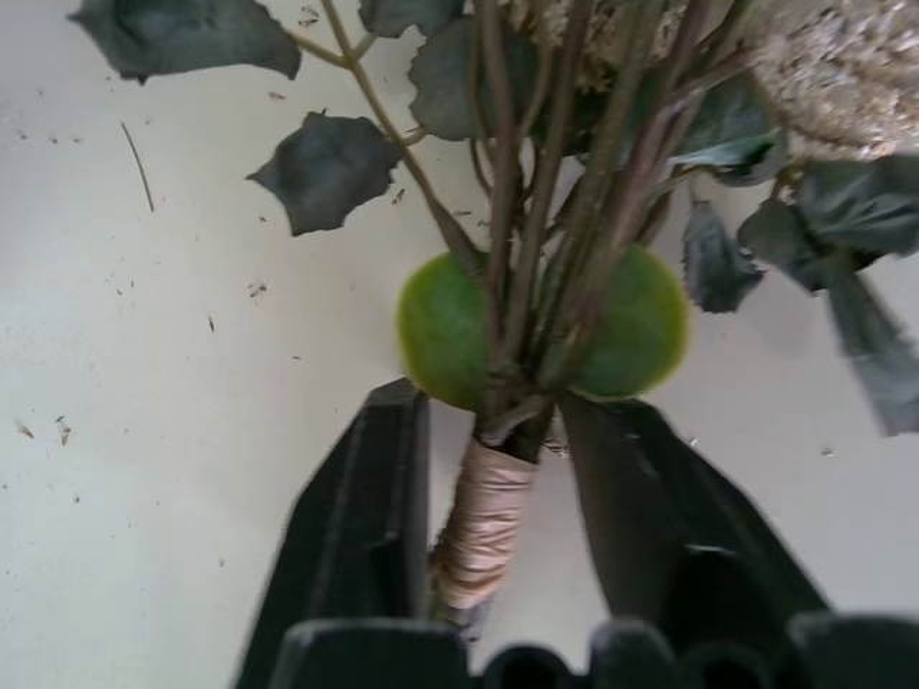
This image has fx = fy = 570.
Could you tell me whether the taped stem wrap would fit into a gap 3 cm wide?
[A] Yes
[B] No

A

